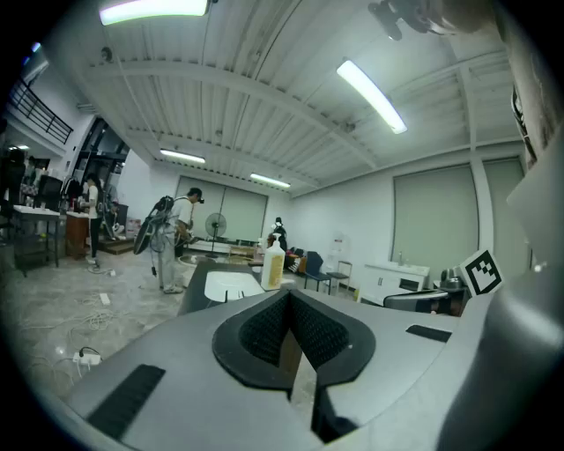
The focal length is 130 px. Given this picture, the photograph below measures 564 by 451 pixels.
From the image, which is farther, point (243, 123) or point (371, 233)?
point (371, 233)

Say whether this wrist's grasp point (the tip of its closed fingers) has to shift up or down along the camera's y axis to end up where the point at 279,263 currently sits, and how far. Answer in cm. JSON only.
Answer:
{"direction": "down", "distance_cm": 16.8}

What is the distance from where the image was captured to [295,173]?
154.18 inches

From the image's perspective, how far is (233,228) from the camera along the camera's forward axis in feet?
16.190

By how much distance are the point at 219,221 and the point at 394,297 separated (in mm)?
4731

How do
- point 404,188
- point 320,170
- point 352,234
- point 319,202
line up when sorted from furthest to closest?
point 319,202
point 320,170
point 352,234
point 404,188

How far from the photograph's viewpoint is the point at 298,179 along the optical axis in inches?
156.64

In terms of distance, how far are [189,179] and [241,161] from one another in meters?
2.228

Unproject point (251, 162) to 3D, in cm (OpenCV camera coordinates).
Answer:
(-93.4, -166.3, 332.5)

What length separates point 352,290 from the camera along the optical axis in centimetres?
276.3

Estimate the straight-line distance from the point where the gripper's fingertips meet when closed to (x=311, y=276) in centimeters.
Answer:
241.7

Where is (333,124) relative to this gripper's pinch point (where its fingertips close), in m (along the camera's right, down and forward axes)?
(0.766, -1.700, 1.718)

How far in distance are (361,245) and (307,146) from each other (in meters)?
2.546

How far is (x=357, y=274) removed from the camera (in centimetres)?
276.6

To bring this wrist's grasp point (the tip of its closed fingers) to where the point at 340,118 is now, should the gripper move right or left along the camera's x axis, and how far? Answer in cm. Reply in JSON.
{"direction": "right", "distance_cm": 85.8}

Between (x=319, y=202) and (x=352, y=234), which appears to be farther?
(x=319, y=202)

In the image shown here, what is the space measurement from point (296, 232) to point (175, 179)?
4895 mm

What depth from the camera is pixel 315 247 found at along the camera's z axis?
13.515 feet

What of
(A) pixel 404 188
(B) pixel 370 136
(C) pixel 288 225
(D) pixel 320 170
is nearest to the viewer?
(B) pixel 370 136

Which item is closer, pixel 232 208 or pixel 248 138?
pixel 248 138

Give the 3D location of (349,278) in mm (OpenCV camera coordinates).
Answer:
(1321, 1147, 2537)

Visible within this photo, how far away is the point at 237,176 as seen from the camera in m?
4.799

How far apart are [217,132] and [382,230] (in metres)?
4.154

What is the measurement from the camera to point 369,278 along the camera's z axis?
2.072 m

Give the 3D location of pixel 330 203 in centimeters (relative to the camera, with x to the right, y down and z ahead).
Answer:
(134.3, -63.2, 397.6)

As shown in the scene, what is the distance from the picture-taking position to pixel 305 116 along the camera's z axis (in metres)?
1.625

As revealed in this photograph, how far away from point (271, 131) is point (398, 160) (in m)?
2.659
